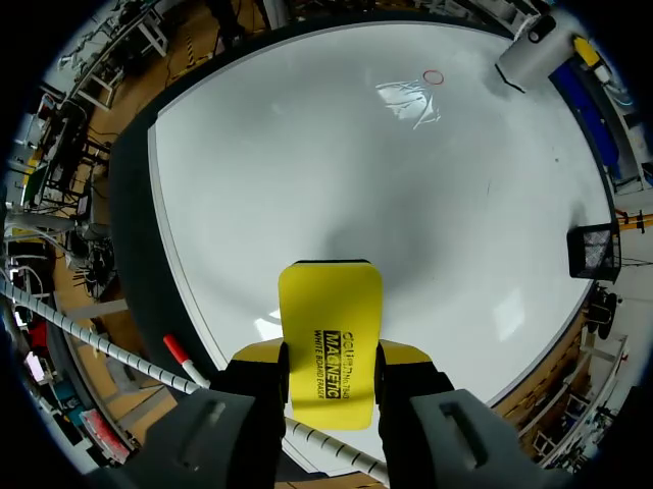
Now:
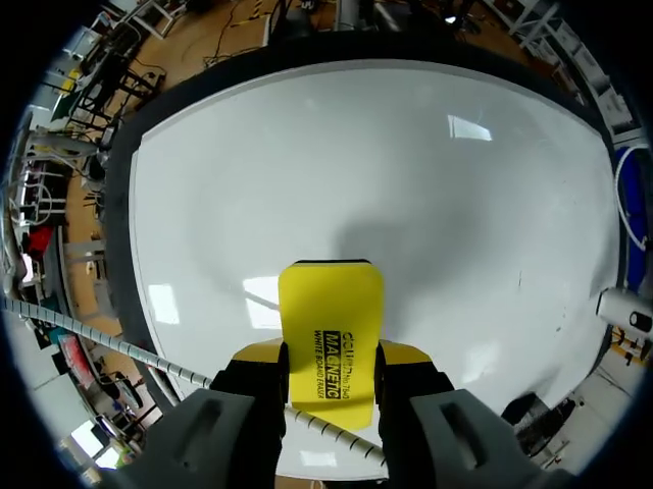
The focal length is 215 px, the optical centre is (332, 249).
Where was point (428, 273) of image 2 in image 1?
[439, 112]
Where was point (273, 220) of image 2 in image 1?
[319, 103]
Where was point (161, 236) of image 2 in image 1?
[199, 163]
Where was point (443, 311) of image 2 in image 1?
[465, 135]
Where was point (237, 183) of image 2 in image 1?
[278, 94]
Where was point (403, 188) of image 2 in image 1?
[396, 73]
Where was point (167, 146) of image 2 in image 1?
[193, 103]
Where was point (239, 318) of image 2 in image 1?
[308, 188]
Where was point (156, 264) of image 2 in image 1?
[192, 193]
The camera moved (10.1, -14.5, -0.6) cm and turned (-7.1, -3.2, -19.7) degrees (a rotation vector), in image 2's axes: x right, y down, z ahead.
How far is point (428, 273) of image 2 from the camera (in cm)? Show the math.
Match in image 1: (439, 112)
Lens distortion: too large to triangulate
Estimated depth ≈ 16.5 cm
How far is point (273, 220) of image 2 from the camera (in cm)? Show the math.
Match in image 1: (319, 103)
Lens distortion: too large to triangulate
Estimated depth ≈ 17.3 cm
